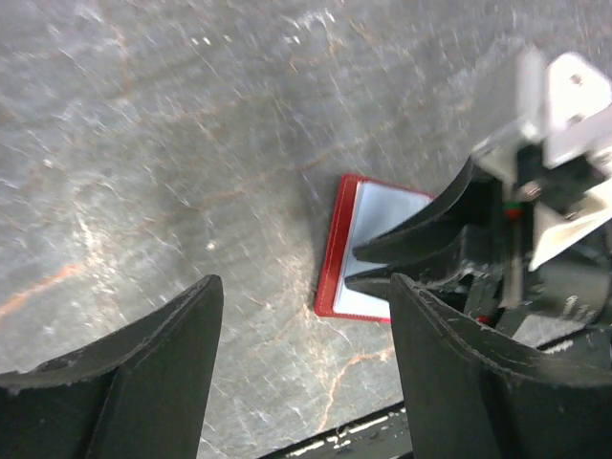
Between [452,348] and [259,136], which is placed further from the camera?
[259,136]

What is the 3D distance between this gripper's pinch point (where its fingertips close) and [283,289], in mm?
148

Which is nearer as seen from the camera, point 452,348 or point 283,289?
point 452,348

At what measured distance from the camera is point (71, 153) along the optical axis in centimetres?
24.5

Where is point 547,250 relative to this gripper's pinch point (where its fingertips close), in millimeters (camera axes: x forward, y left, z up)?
(18, -99, 11)

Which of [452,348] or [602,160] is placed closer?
[452,348]

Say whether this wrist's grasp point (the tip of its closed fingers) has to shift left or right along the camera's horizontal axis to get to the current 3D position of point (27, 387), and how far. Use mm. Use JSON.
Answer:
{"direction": "left", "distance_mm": 31}

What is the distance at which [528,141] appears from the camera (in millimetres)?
131

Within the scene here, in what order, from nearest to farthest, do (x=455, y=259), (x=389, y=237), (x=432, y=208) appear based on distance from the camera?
1. (x=455, y=259)
2. (x=432, y=208)
3. (x=389, y=237)

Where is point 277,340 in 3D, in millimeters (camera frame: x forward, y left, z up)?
(297, 20, -80)

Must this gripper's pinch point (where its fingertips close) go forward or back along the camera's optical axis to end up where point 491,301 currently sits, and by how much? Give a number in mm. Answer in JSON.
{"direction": "forward", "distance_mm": 45}

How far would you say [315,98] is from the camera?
0.290 metres

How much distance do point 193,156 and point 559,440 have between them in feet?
0.821

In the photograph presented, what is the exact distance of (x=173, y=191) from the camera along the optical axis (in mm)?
266

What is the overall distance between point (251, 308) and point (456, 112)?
22.1 cm

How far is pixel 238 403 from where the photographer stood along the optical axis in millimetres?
291

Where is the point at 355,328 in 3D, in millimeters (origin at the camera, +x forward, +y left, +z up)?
(316, -38, -76)

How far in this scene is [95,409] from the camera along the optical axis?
6.1 cm

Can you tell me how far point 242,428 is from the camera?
294 mm

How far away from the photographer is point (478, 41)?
12.98 inches

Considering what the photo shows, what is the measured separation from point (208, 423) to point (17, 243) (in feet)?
0.551

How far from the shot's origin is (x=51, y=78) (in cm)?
23.8

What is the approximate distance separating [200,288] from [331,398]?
0.225 metres

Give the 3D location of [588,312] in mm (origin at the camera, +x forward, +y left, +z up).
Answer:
(191, -133, -39)

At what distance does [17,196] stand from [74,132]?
49 millimetres

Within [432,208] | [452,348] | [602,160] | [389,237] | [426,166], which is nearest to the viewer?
[452,348]

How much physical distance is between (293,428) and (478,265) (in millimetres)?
204
